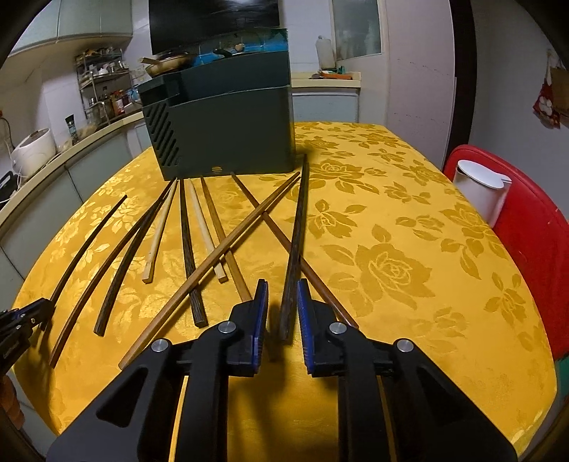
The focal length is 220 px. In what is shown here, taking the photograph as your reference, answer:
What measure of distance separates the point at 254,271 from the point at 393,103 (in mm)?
749

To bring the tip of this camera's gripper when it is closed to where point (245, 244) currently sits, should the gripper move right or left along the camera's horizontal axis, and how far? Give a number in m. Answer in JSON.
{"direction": "left", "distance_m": 0.032}

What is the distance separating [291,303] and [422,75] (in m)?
0.841

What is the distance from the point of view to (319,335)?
73 millimetres

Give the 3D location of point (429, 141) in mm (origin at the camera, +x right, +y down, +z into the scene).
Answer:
(572, -355, 656)

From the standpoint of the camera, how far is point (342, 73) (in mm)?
815

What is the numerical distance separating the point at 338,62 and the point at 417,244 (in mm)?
1344

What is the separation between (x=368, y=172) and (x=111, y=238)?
34.1cm

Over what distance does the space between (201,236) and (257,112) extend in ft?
0.507

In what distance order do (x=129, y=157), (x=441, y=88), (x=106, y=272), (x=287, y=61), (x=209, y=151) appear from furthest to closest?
(x=129, y=157), (x=441, y=88), (x=209, y=151), (x=287, y=61), (x=106, y=272)

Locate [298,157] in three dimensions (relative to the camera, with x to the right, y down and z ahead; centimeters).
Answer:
(2.4, -11.4, 31.6)

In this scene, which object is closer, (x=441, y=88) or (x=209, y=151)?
(x=209, y=151)

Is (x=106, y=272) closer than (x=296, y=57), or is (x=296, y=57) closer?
(x=106, y=272)

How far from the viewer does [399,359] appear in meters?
0.054

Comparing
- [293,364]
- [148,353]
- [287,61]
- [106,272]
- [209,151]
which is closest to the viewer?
[148,353]

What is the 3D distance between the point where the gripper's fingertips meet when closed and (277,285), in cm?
2.0

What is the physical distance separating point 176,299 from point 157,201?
0.564ft

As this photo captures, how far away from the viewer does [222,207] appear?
9.09 inches

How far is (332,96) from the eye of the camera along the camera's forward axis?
805 millimetres

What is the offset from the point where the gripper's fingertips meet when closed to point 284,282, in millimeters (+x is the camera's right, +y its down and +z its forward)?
(1, -2, 21)

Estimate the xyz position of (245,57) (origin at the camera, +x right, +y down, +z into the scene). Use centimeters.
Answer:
(-4.8, -22.7, 21.1)

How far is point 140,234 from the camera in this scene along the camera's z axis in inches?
7.86

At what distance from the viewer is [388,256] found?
0.159m

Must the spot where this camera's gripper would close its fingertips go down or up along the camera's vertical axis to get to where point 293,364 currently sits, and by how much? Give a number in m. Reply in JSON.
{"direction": "down", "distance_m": 0.036}

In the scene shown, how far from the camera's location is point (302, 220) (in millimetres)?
200

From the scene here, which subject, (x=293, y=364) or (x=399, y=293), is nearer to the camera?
(x=293, y=364)

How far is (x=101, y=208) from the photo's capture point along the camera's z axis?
275 mm
